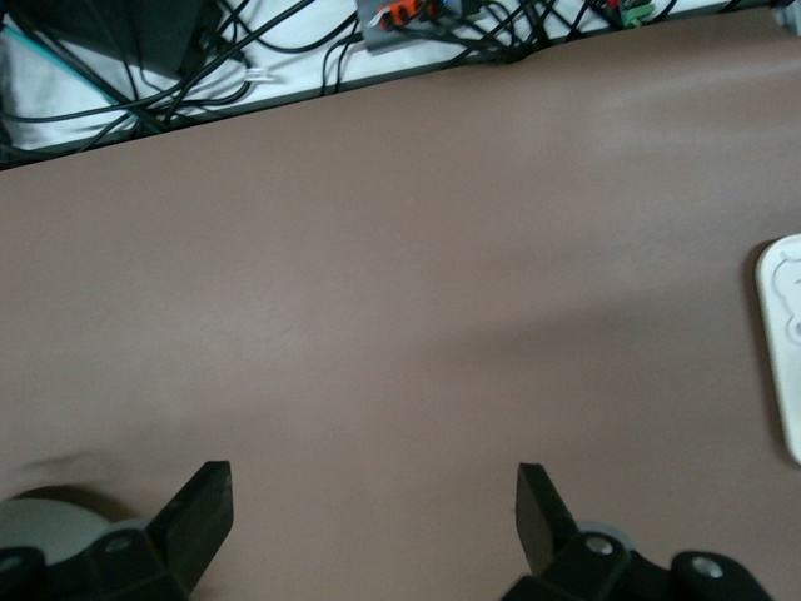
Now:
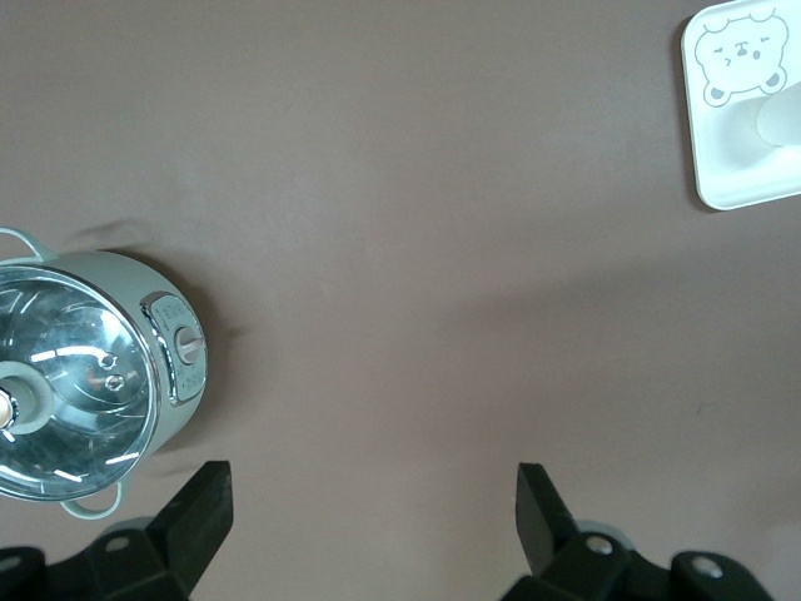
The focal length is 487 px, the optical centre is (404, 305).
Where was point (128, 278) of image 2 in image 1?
hidden
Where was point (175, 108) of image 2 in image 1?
[154, 327]
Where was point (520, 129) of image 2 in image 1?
[562, 364]
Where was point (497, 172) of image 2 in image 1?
[534, 413]
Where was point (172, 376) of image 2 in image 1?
out of view
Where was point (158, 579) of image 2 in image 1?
on the gripper
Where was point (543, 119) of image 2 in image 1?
[590, 353]
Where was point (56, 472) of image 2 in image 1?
out of view
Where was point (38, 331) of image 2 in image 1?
out of view
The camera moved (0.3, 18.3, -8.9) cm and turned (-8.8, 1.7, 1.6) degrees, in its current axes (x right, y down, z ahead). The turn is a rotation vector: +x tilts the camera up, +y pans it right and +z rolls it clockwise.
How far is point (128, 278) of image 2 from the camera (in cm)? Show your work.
Same point in image 1: hidden, so can't triangulate
Depth by eye ~ 50.1 cm
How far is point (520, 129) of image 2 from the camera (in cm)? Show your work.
Same point in image 1: (562, 364)
Lens distortion: small
Corrected for the turn = (562, 364) rotated by (8.8, -1.7, -1.6) degrees = (546, 285)
Disparity in y = 285 - 129 = 156 px
Pixels from centre = 285 - 305 = -20 px
Depth = (focal length * move down - pixels from centre * move ahead) / disparity = (487 * 18.3 - (-20) * (-8.9)) / 156 = (8912.1 - 178) / 156 = 8734.1 / 156 = 56.0 cm
